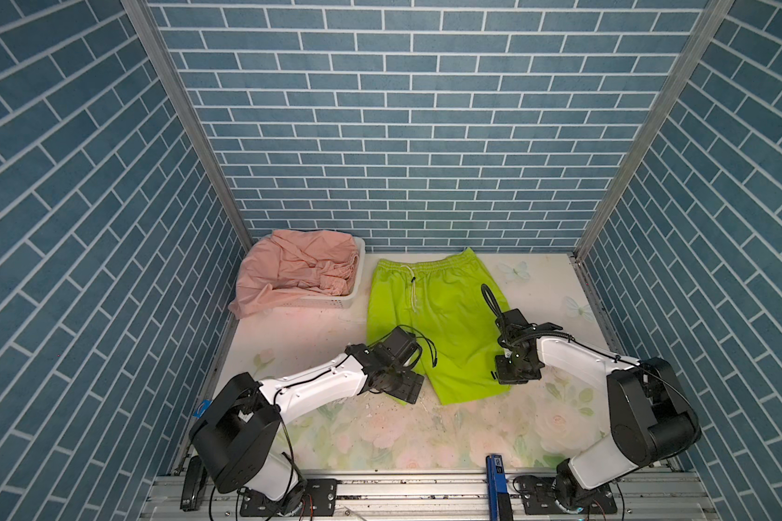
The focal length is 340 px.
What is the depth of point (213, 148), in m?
0.977
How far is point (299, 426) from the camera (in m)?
0.860
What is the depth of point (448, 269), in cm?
117.8
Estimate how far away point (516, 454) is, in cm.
81.6
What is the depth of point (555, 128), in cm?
93.5
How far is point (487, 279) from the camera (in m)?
1.143
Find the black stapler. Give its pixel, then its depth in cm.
(194, 482), 73.7 cm
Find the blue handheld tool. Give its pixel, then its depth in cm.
(502, 518), 68.4 cm
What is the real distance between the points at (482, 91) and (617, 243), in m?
0.632
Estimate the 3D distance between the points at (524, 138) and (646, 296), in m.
0.550
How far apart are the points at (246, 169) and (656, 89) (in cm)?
112.7
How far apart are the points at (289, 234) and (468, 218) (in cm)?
61.0
